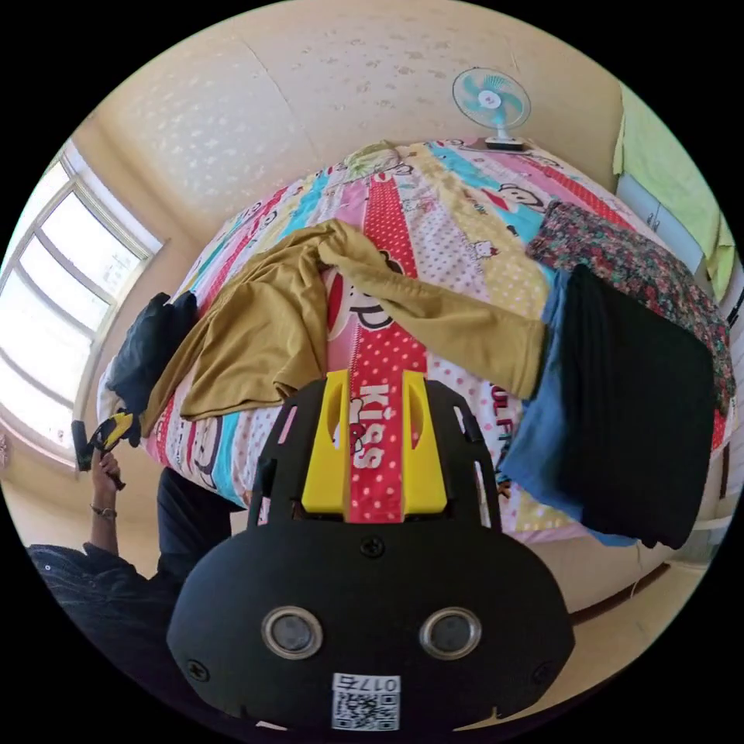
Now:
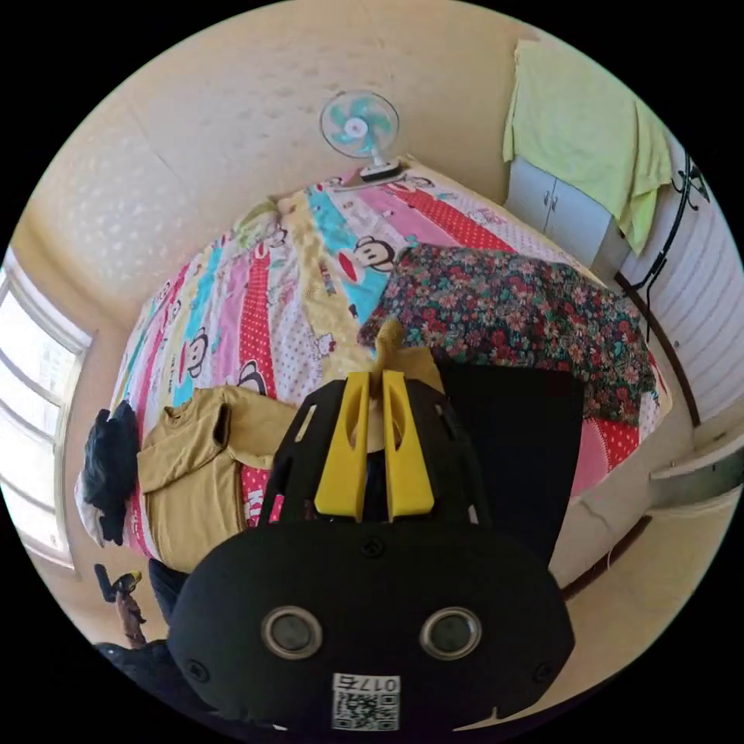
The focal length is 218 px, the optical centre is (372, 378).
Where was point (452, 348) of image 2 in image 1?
[618, 285]
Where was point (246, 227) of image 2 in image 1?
[363, 158]
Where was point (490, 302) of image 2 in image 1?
[641, 262]
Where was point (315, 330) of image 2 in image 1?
[469, 236]
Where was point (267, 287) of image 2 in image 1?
[400, 199]
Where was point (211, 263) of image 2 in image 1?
[316, 186]
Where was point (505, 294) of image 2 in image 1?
[650, 262]
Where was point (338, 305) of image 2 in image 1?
[493, 223]
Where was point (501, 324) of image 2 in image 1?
[652, 282]
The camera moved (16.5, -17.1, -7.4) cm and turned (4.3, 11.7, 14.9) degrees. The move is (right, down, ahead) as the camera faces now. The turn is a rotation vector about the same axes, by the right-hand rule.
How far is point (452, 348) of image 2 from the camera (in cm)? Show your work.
Match in image 1: (618, 285)
Lens distortion: too large to triangulate
Depth by eye ≈ 34.8 cm
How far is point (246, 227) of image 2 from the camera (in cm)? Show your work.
Match in image 1: (363, 158)
Lens distortion: too large to triangulate
Depth by eye ≈ 78.3 cm
